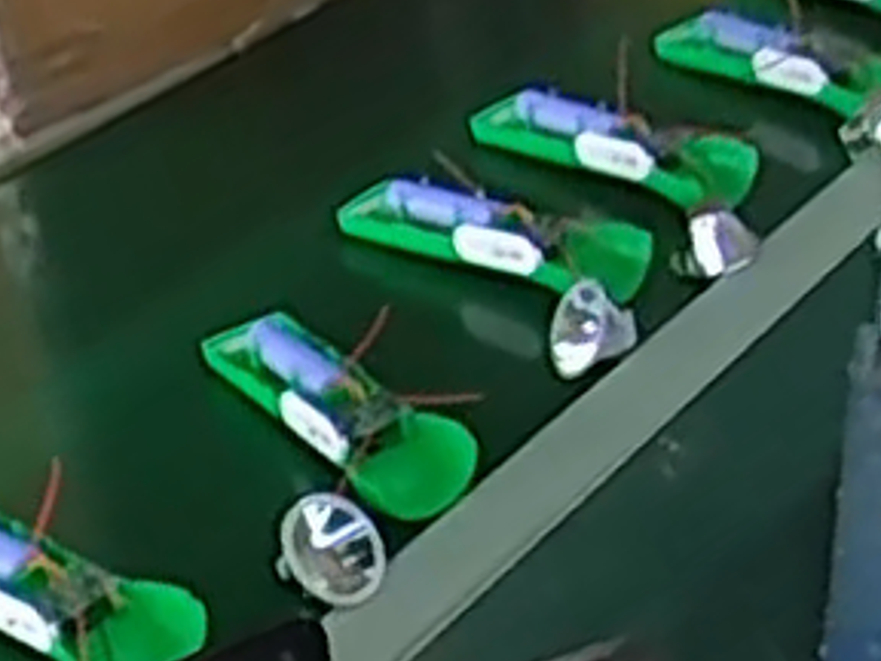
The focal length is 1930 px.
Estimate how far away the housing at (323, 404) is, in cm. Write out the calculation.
Edges: (209, 335), (463, 495)
Actual size ~ 12.5 cm
Apparent size = sqrt((463 - 209)**2 + (495 - 335)**2) = 300 px
Depth = focal length * actual size / apparent size = 1930 * 12.5 / 300 = 80.4 cm
